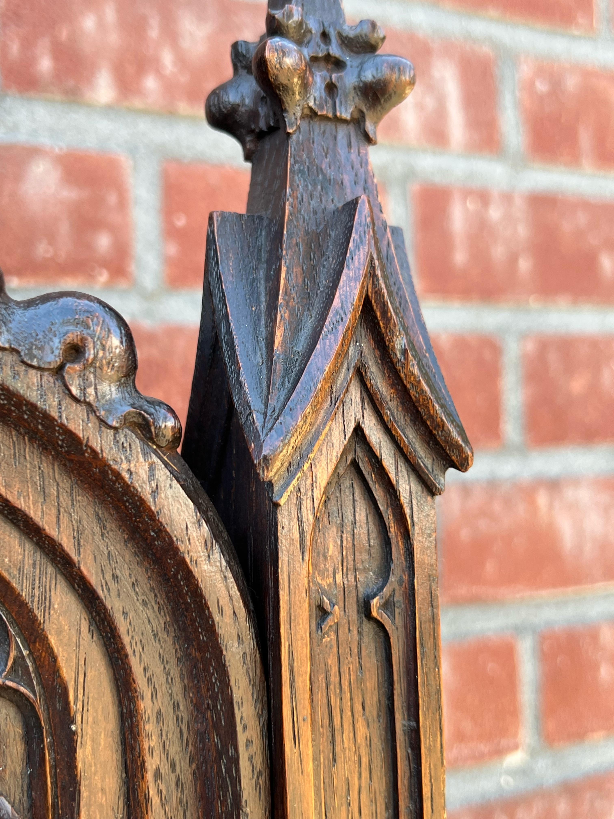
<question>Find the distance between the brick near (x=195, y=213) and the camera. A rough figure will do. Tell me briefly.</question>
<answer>60 centimetres.</answer>
